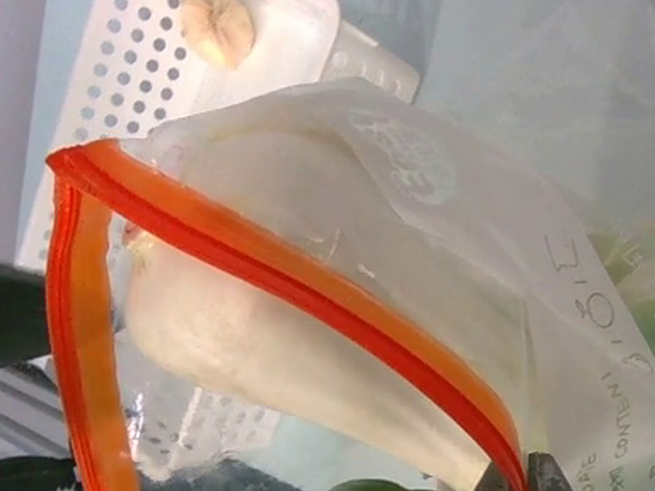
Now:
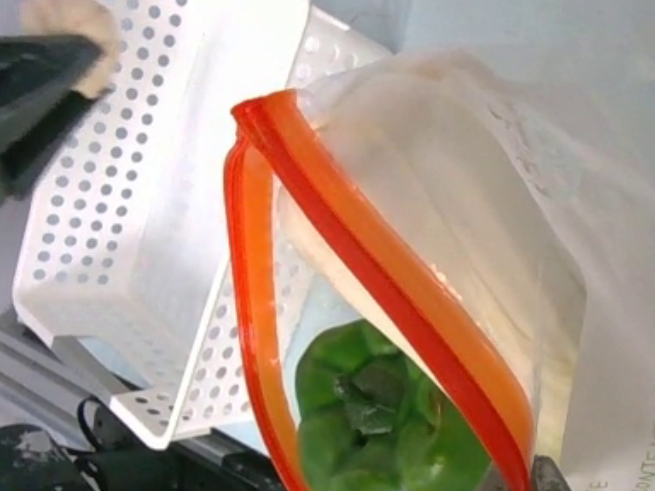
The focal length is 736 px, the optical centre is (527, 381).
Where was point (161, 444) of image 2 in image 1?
[163, 474]
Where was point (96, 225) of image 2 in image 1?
hidden
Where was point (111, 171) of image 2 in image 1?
hidden
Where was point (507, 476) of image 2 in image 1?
on the gripper
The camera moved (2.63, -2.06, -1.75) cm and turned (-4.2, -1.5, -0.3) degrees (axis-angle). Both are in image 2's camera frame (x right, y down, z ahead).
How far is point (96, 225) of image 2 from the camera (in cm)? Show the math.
Same point in image 1: hidden, so can't triangulate
Depth ≈ 55.9 cm
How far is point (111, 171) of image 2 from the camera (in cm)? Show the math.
Same point in image 1: hidden, so can't triangulate
Depth ≈ 54.4 cm
